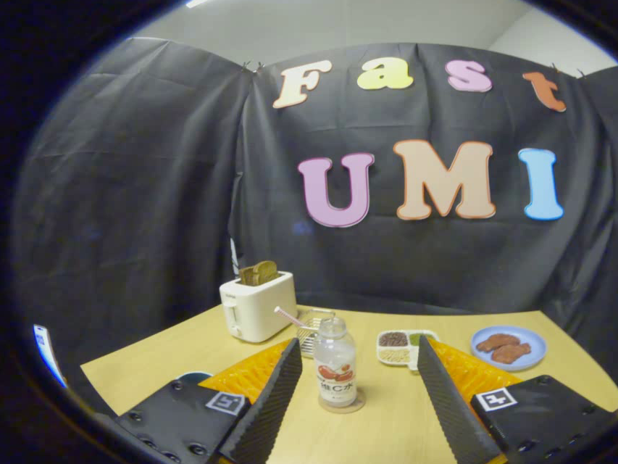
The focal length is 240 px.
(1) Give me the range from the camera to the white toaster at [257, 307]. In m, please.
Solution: 0.546 meters
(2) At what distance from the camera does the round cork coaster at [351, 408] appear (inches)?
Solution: 10.7 inches
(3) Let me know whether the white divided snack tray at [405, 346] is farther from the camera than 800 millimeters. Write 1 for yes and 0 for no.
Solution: 0
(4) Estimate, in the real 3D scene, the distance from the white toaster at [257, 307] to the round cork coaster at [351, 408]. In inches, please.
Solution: 13.6 inches
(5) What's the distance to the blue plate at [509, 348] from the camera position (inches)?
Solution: 12.3 inches
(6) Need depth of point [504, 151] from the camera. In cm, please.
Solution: 57.4 centimeters
